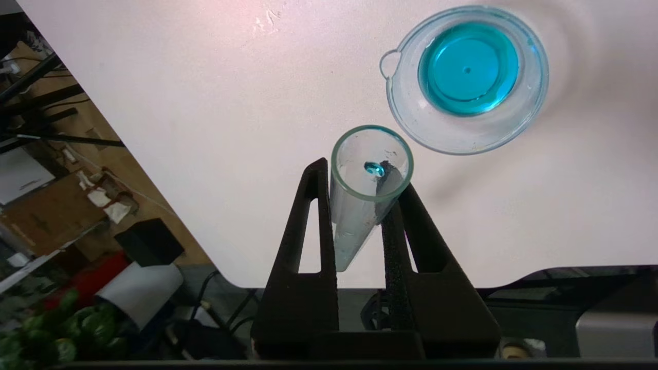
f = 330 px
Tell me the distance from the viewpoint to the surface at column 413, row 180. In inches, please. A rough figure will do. Approximately 11 inches.
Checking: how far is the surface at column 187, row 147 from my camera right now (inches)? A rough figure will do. The depth is 16 inches.
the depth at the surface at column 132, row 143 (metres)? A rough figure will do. Roughly 0.44 metres.
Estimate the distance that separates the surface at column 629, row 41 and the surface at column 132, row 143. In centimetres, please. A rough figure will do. Roughly 50 centimetres.
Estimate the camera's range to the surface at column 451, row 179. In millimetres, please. It's 275 millimetres away.
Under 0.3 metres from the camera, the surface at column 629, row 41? yes
